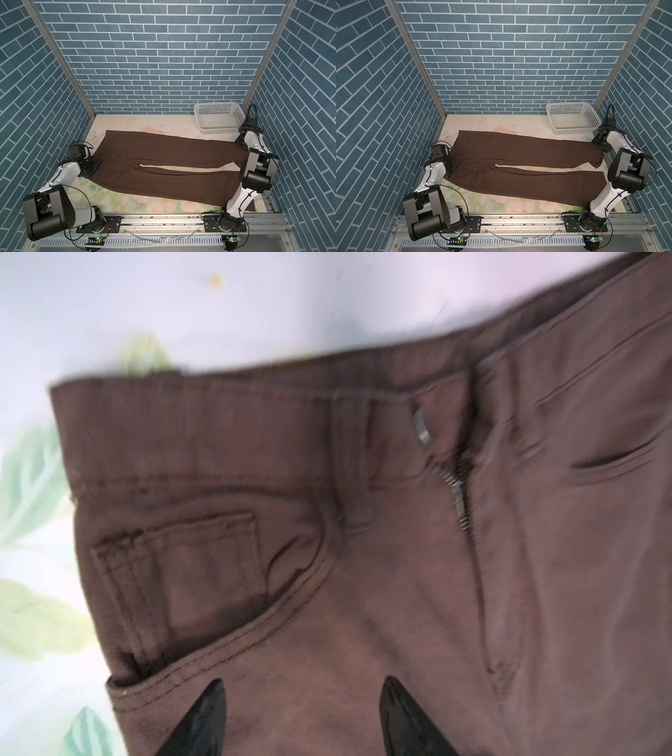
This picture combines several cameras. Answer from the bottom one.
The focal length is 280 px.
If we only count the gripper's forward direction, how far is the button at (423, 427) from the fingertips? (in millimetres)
Close to 88 mm.
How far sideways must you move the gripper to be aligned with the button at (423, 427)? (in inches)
2.5 in to the right, more or less.
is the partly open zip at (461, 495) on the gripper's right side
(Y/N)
Y.
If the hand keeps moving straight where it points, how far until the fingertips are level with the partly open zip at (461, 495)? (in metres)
0.083 m along the approach axis.
